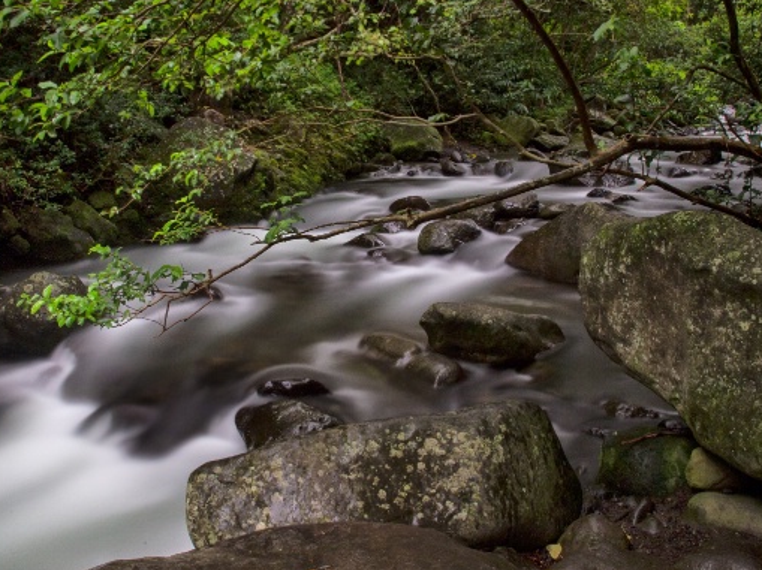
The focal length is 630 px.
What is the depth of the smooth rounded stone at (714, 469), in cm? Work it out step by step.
Edge pixels: (689, 454), (740, 486)
Actual span ≈ 35.6 cm
Span in pixels = √((740 − 689)² + (486 − 454)²) = 60 px
Distance from the camera = focal length × actual span / span in pixels = 630 × 35.6 / 60 = 373.8 cm
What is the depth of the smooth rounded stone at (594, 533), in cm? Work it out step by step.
Edge pixels: (558, 541), (628, 539)
Actual span ≈ 39.5 cm
Span in pixels = √((628 − 558)² + (541 − 539)²) = 70 px
Distance from the camera = focal length × actual span / span in pixels = 630 × 39.5 / 70 = 355.5 cm
